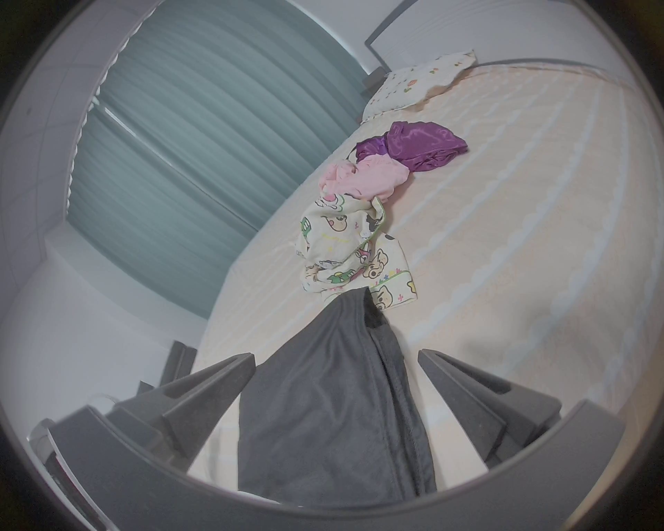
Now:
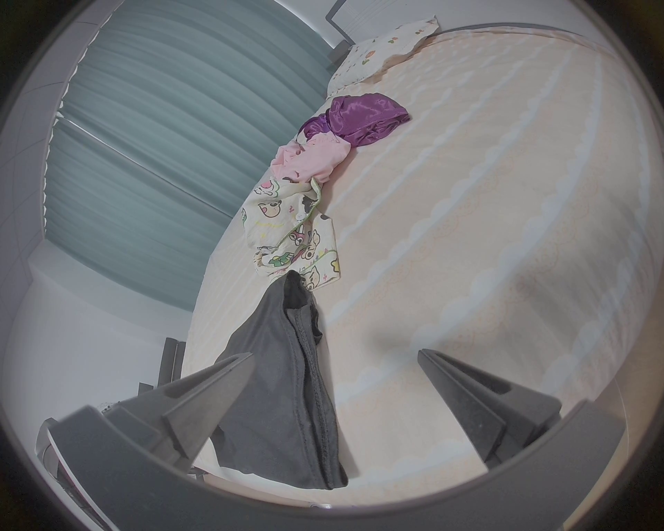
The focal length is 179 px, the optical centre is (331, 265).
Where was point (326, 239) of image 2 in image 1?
[396, 259]
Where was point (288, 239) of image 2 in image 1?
[354, 256]
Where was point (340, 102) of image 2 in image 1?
[400, 126]
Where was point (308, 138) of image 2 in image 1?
[360, 158]
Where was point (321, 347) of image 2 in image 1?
[401, 370]
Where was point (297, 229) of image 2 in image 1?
[362, 247]
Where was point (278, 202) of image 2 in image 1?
[344, 217]
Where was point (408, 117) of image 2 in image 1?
[466, 149]
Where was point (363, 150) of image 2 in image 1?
[422, 176]
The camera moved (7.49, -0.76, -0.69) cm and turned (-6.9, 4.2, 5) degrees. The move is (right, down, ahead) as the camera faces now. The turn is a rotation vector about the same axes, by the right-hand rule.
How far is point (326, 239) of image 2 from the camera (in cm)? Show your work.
In image 1: (396, 259)
Lens distortion: small
Without the rotation = (396, 259) rotated by (6.9, -4.2, -5) degrees = (381, 233)
Parallax in x = 381 - 326 = 55 px
Pixels from centre = 381 - 331 = 50 px
Depth = (focal length × move right - pixels from centre × move ahead) / parallax = (179 × 7.49 - 50 × (-0.69)) / 55 = (1340.71 - (-34.5)) / 55 = 1375.21 / 55 = 25.0 cm
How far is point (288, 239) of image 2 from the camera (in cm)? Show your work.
In image 1: (354, 256)
Lens distortion: small
Without the rotation = (354, 256) rotated by (6.9, -4.2, -5) degrees = (339, 233)
Parallax in x = 339 - 288 = 51 px
Pixels from centre = 339 - 331 = 8 px
Depth = (focal length × move right - pixels from centre × move ahead) / parallax = (179 × 7.49 - 8 × (-0.69)) / 51 = (1340.71 - (-5.52)) / 51 = 1346.23 / 51 = 26.4 cm
